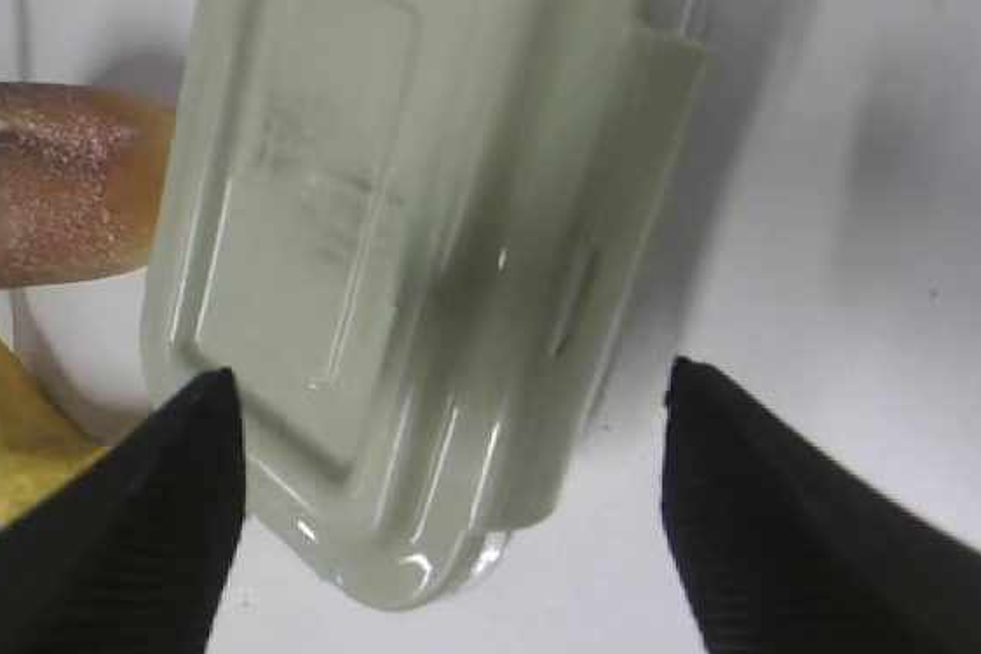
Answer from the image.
The end effector points straight at the lunch box at [420, 210] after shifting 0.2 in left and 0.7 in up.
Depth-wise, along the approach, the lunch box at [420, 210] lies in front of the fingers by 1.4 in.
